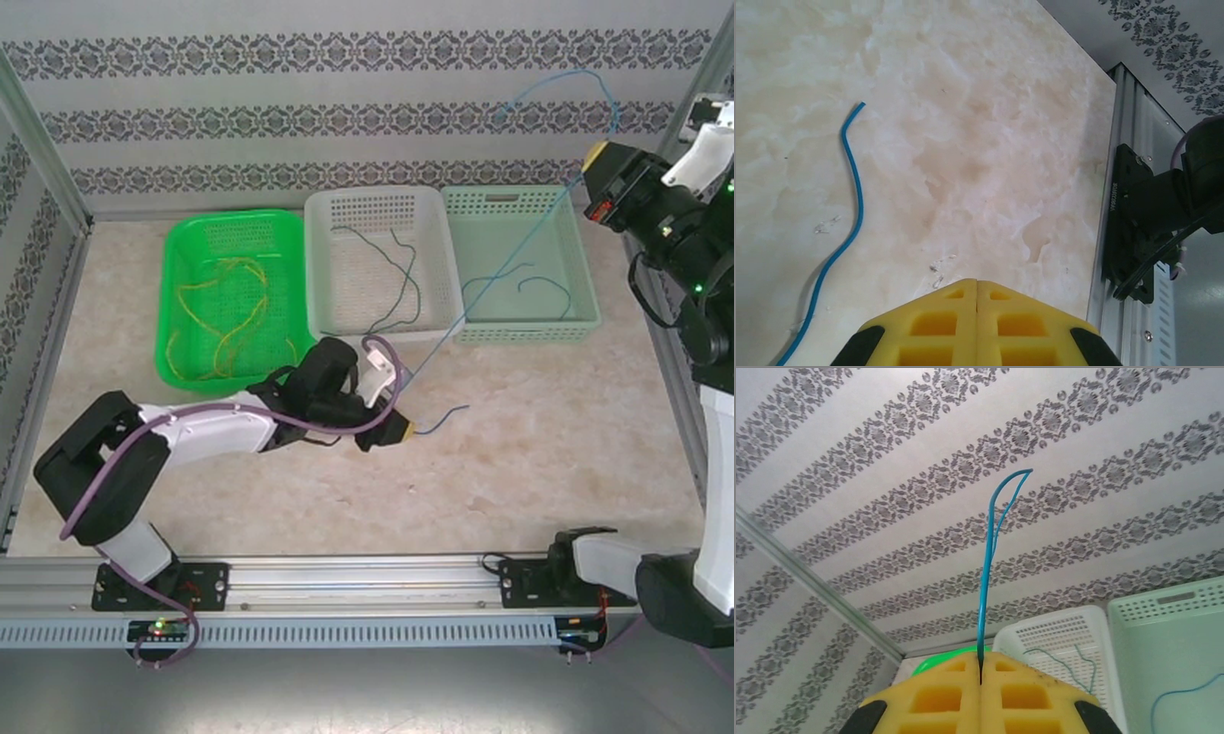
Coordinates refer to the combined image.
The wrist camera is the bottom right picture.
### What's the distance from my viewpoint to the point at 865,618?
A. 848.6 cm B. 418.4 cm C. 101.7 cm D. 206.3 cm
C

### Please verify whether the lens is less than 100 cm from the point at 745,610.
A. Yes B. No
A

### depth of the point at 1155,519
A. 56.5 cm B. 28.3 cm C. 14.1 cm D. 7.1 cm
A

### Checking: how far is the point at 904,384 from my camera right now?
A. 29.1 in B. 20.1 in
B

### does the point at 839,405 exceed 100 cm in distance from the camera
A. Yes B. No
B

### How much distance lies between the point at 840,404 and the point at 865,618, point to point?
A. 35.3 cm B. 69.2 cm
B

